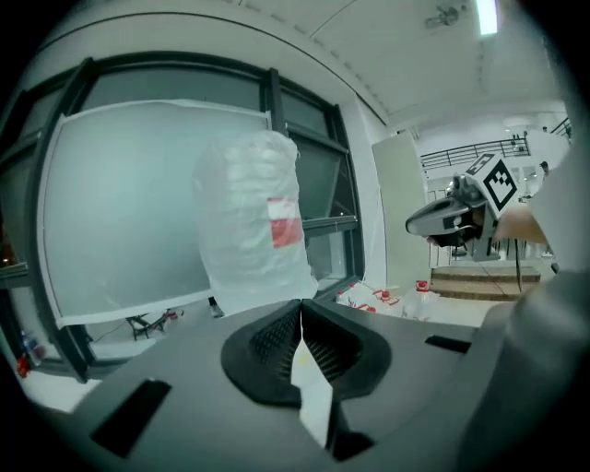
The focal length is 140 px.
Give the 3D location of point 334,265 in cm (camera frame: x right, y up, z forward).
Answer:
(45.9, -38.1, 159.6)

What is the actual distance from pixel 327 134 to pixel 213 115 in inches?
51.74

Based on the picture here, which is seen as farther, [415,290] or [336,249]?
[336,249]

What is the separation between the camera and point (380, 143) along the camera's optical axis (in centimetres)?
110.8

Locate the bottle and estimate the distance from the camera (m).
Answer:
(253, 230), 0.261 m

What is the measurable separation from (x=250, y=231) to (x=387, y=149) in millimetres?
1490

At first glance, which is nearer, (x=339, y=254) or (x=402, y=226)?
(x=402, y=226)

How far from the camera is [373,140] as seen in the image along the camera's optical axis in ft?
4.187

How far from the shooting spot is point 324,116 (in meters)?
1.432

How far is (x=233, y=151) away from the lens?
25.2 cm

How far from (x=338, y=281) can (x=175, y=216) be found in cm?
152.0

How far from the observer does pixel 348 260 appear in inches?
62.03

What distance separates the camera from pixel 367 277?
1431 millimetres

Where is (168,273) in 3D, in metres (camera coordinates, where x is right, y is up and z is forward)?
(-0.652, -0.203, 0.554)

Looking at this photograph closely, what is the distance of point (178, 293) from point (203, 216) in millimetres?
639

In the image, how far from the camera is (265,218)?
10.47 inches

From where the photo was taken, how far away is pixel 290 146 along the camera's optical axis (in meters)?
0.298

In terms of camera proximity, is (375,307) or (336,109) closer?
(375,307)
